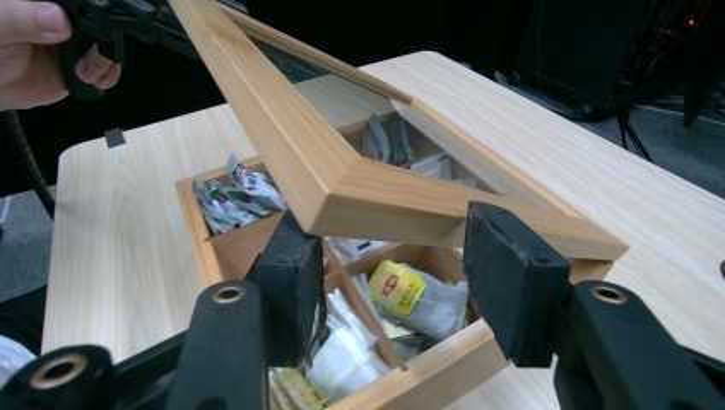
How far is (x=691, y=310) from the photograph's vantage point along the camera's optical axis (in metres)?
0.285

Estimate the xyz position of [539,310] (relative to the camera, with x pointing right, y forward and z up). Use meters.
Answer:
(0.033, 0.070, -0.020)

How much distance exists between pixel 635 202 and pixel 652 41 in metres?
1.650

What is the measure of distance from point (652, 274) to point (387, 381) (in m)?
0.266

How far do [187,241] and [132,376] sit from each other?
0.326 meters

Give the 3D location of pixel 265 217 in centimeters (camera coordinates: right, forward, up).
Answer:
(-6.9, 26.9, -1.0)

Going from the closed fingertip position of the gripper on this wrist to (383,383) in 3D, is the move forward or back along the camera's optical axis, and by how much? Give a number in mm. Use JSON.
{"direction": "forward", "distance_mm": 68}

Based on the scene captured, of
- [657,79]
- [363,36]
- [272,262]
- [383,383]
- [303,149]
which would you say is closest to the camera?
[272,262]

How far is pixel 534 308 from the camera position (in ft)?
0.228

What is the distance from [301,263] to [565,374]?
2.04 inches

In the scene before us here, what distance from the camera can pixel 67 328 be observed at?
29.2cm

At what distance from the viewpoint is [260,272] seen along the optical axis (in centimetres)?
6.8

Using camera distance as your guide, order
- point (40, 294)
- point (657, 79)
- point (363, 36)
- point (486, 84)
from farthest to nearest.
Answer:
point (657, 79) > point (363, 36) > point (486, 84) > point (40, 294)

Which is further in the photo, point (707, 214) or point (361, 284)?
point (707, 214)

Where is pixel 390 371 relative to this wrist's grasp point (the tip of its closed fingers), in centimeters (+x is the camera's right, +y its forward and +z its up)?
(0.6, 7.2, -7.7)

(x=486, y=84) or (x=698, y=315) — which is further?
(x=486, y=84)

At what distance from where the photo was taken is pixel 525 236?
0.078 meters

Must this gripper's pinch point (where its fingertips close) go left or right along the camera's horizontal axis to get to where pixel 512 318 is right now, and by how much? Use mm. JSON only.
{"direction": "right", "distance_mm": 21}

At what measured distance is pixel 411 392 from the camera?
0.606ft

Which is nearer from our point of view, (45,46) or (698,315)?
(45,46)

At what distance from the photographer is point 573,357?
0.065m

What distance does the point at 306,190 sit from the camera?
0.083 m

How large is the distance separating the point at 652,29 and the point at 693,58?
428mm

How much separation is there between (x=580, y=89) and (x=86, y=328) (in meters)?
1.834

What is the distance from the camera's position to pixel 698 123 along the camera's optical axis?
62.66 inches

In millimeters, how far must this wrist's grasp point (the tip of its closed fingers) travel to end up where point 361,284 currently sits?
127

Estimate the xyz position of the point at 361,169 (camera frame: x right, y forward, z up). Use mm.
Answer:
(0, 97, 9)
